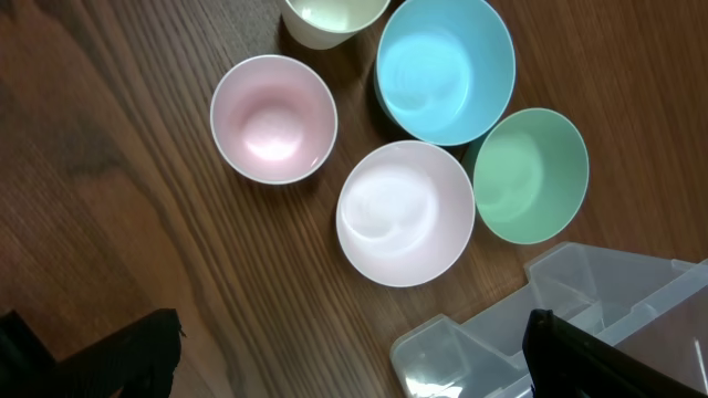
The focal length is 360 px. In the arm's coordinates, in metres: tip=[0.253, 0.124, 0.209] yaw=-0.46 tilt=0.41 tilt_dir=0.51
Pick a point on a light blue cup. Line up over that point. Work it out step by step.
Light blue cup: pixel (446, 62)
Where the gripper would land: (291, 208)
Gap right in the picture ~ 0.138 m
Gap up in the picture ~ 0.130 m
Picture right, in the arm's axes = (cos(yaw), sin(yaw)) = (cos(-0.46), sin(-0.46)) = (0.896, -0.444)
Picture up, in the arm's axes = (-sin(yaw), cos(yaw)) = (0.444, 0.896)
Move = gap right * picture right + gap up * picture up = 0.138 * (0.896, -0.444) + 0.130 * (0.444, 0.896) = (0.181, 0.055) m
Goal = tip + move = (0.253, 0.124) + (0.181, 0.055) = (0.434, 0.179) m
Length of the move = sqrt(0.181**2 + 0.055**2) = 0.189 m
Lined up before moving (within 0.02 m)? 0.189 >= 0.02, so no
